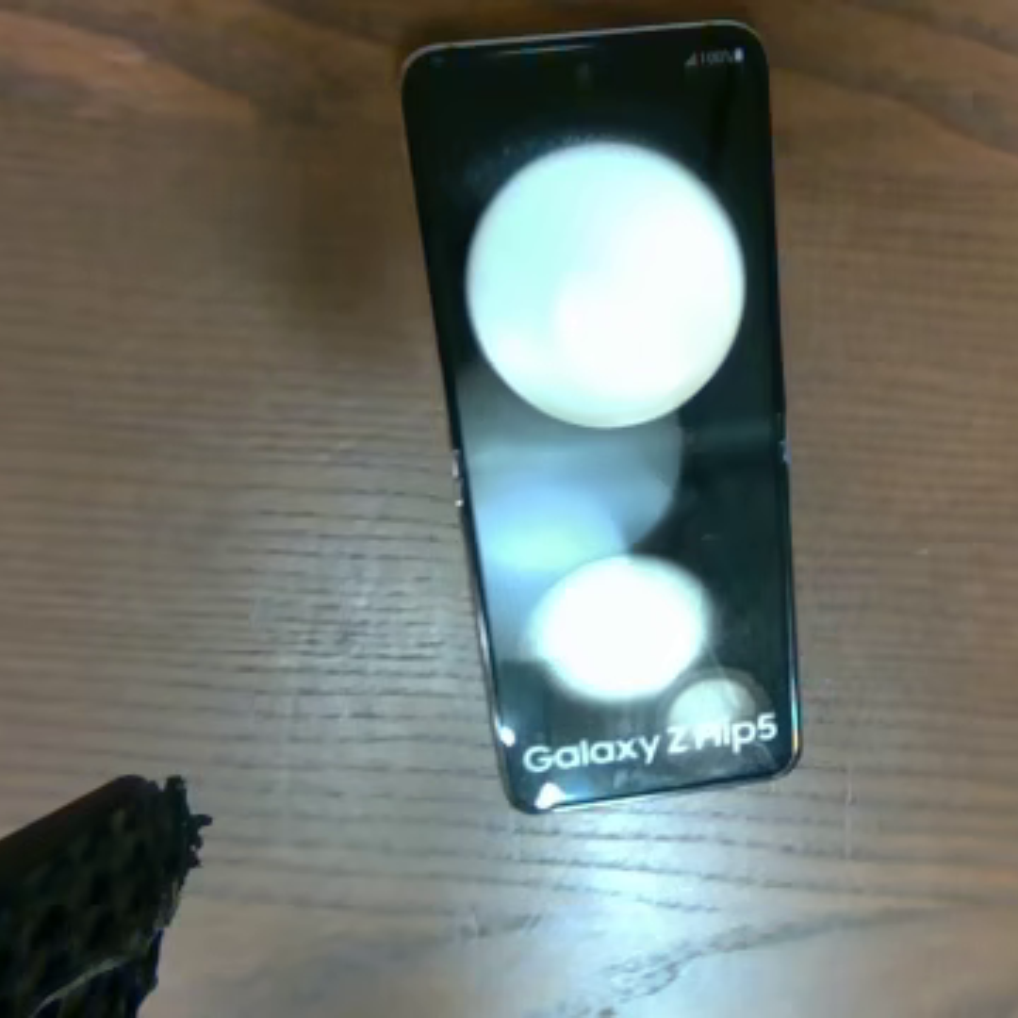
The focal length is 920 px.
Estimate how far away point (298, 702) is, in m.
0.206
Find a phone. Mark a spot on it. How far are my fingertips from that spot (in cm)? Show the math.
Where the fingertips would meet: pixel (608, 835), depth ≈ 9.5 cm
Phone: pixel (589, 131), depth ≈ 17.6 cm
Ahead = object depth - fingertip depth = 17.6 - 9.5 = 8.1 cm
Right of the fingertips ≈ -0.5 cm
Down from the fingertips ≈ -10.6 cm
Distance = √(ahead² + right² + down²) = √(8.1² + (-0.5)² + (-10.6)²) = 13.3 cm
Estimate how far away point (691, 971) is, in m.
0.235
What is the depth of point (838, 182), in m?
0.190
